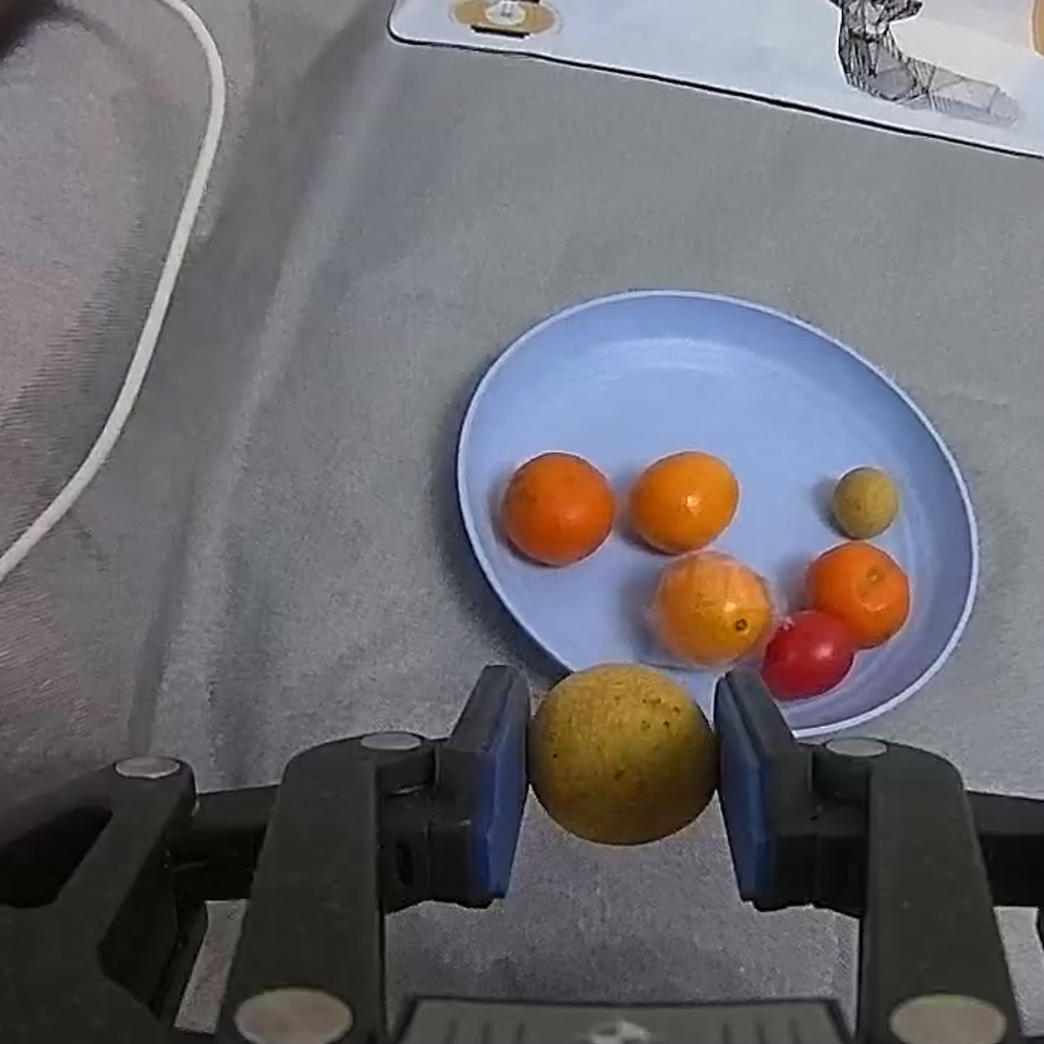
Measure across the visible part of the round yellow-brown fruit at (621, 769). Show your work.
Real span ≈ 2.2 cm
Endpoints: (621, 665), (621, 844)
Apparent span = 844 - 665 = 179 px
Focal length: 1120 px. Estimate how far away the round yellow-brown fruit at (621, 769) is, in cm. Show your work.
Distance from the camera = focal length × real span / apparent span = 1120 × 2.2 / 179 = 13.8 cm
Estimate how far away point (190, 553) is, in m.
0.348
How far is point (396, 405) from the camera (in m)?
0.411
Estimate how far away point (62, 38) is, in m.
0.275
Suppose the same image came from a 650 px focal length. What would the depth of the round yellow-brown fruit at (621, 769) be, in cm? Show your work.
Distance from the camera = focal length × real span / apparent span = 650 × 2.2 / 179 = 8.0 cm
